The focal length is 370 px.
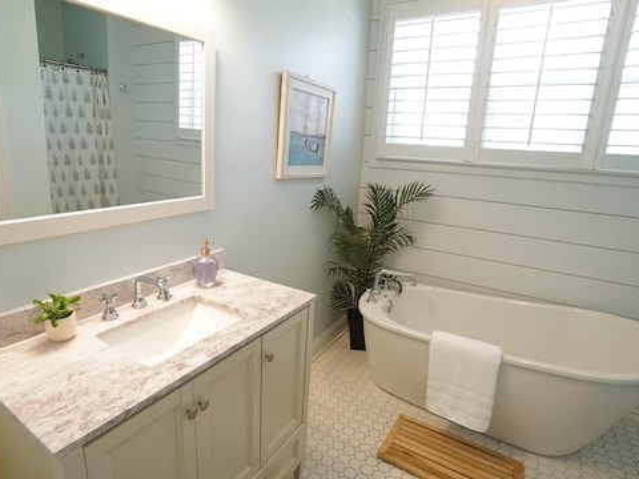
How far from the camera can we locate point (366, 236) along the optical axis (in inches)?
103

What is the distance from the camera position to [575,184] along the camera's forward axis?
2325 mm

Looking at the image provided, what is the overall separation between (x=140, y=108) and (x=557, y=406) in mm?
2258

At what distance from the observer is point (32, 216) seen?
104 centimetres

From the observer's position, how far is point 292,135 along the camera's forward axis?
2024mm

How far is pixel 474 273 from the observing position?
2.71 meters

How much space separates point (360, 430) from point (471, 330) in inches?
43.0

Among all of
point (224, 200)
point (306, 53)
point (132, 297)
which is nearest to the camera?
point (132, 297)

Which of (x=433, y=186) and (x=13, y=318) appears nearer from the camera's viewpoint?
(x=13, y=318)

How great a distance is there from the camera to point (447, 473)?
1.78 m

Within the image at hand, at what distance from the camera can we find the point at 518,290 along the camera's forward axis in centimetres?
259

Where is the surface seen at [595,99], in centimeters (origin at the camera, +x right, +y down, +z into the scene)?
(157, -80, 219)

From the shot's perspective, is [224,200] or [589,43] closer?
[224,200]

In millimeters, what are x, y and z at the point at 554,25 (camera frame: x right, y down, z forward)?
(1356, -1241, 2215)

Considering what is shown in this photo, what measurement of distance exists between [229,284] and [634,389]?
1.87 m

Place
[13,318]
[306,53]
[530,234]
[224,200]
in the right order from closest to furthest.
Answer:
[13,318] → [224,200] → [306,53] → [530,234]

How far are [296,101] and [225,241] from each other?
86 cm

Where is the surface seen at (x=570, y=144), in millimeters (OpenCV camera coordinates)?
(1495, -570, 2291)

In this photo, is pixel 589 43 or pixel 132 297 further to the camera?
pixel 589 43

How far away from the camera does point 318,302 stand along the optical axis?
2722 mm

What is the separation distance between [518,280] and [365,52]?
1940 millimetres

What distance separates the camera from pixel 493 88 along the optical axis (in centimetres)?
242

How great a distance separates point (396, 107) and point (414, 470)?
2297 mm
